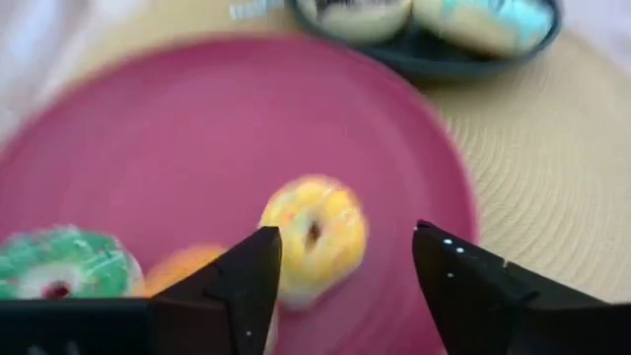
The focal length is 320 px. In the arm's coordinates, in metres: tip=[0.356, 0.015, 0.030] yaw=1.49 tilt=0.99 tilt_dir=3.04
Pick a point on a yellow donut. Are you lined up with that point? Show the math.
Yellow donut: pixel (311, 237)
Where the gripper would land if lowered vertically: (345, 246)
Offset right in the picture: about -0.012 m
Offset up in the picture: about 0.005 m
Picture right, in the arm's axes = (cos(yaw), sin(yaw)) = (cos(1.49), sin(1.49)) = (0.081, 0.997)
Picture up, in the arm's axes = (-sin(yaw), cos(yaw)) = (-0.997, 0.081)
Move = offset right * picture right + offset up * picture up = -0.012 * (0.081, 0.997) + 0.005 * (-0.997, 0.081) = (-0.006, -0.012) m
Target = tip + move = (0.356, 0.015) + (-0.006, -0.012) = (0.350, 0.003) m
Distance to move = sqrt((-0.006)^2 + (-0.012)^2) = 0.013 m
Lined up (within 0.02 m)? 0.013 < 0.02, so yes
